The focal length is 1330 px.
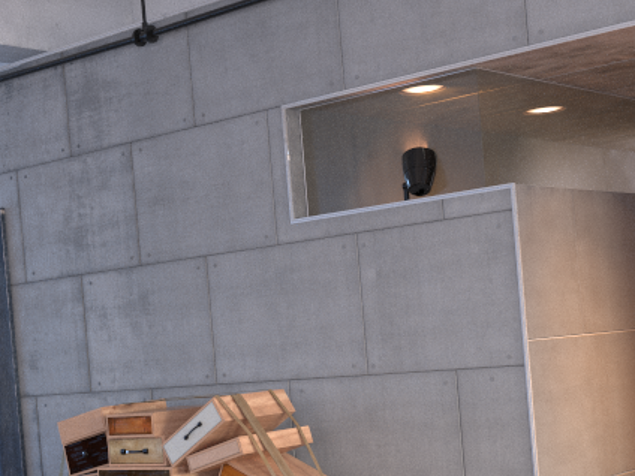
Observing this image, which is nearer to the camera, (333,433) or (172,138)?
(333,433)

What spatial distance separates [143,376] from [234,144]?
56.6 inches

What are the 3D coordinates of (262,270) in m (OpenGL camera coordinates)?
(-0.29, -0.17, -6.89)

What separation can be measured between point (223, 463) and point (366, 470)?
0.78 meters

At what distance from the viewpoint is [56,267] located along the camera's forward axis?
7883 millimetres

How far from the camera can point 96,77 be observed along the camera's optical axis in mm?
7669

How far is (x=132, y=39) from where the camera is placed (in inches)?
289

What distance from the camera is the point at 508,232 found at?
602 cm

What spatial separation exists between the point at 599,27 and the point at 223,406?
7.62 feet

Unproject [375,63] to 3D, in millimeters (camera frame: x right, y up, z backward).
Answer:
(269, 826, -6481)

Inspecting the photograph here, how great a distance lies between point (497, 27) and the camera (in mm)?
6074

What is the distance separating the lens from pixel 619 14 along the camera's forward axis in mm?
5728

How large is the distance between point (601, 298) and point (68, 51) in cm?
340

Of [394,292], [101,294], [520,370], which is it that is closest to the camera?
[520,370]

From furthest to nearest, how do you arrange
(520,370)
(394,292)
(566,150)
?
(566,150) > (394,292) > (520,370)

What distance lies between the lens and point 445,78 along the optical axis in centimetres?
636

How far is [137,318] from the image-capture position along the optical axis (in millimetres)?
7460

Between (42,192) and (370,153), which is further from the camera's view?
(42,192)

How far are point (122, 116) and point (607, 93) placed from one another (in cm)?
266

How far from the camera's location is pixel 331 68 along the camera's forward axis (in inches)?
261

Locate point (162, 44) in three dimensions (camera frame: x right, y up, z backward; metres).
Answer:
(-0.85, 1.05, -7.35)

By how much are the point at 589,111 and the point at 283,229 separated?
1.73 metres
